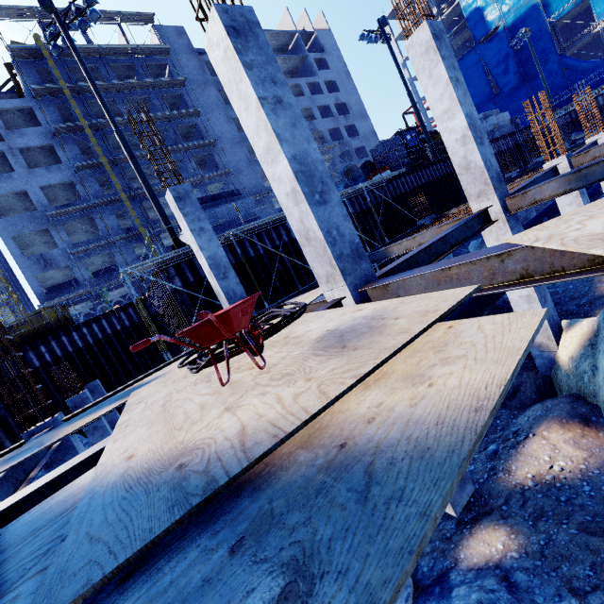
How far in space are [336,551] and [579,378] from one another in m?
8.35

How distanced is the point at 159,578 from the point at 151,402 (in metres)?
2.57

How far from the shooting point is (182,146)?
118 feet

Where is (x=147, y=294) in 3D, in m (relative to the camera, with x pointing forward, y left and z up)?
(18.11, 9.25, 0.42)

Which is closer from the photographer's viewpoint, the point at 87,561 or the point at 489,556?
the point at 87,561

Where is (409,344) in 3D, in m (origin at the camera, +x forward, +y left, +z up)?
(1.54, -0.55, -0.22)

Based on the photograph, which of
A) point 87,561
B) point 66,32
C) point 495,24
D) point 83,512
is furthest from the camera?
point 495,24

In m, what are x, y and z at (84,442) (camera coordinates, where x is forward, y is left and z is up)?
(15.49, 11.16, -7.19)

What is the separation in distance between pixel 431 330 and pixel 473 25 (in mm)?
65927

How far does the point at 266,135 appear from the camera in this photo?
4164 mm

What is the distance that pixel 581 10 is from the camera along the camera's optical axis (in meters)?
41.1

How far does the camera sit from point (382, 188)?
755 inches

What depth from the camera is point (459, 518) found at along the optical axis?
17.6 ft

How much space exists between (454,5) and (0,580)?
7183cm

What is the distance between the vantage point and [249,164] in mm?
41719

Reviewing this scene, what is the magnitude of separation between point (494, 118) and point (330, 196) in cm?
3538

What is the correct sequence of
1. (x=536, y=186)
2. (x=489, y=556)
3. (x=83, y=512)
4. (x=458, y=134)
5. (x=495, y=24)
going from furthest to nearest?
(x=495, y=24) → (x=458, y=134) → (x=536, y=186) → (x=489, y=556) → (x=83, y=512)

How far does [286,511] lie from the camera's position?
91 cm

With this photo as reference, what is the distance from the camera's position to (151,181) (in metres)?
40.2

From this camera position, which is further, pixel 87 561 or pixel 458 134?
pixel 458 134

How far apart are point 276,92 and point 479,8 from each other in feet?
206

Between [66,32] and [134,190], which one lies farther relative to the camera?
[134,190]

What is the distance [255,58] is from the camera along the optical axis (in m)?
4.05
